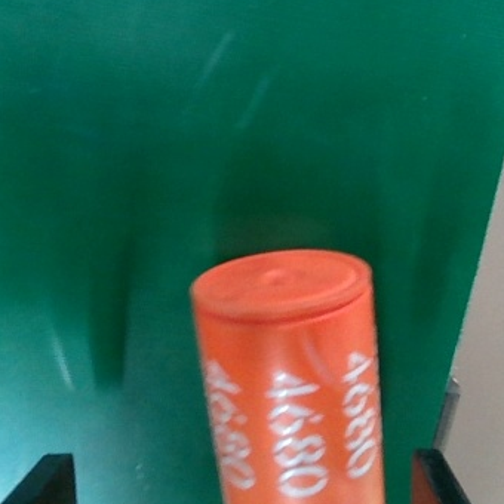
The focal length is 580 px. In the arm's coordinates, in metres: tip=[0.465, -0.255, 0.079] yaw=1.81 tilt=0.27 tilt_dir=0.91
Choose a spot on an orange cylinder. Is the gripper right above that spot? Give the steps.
Orange cylinder: pixel (286, 337)
Where the gripper would land: (247, 465)
Error right in the picture ≈ 0.009 m
Error up in the picture ≈ 0.046 m
Picture right, in the arm's axes = (cos(yaw), sin(yaw)) = (cos(1.81), sin(1.81)) = (-0.237, 0.972)
Picture up, in the arm's axes = (-sin(yaw), cos(yaw)) = (-0.972, -0.237)
Move = error right · picture right + error up · picture up = 0.009 · (-0.237, 0.972) + 0.046 · (-0.972, -0.237) = (-0.047, -0.002) m
Target = tip + move = (0.465, -0.255) + (-0.047, -0.002) = (0.418, -0.257) m
Length of the move = √((-0.047)² + (-0.002)²) = 0.047 m
Lined up (within 0.02 m)? 0.047 ≥ 0.02, so no
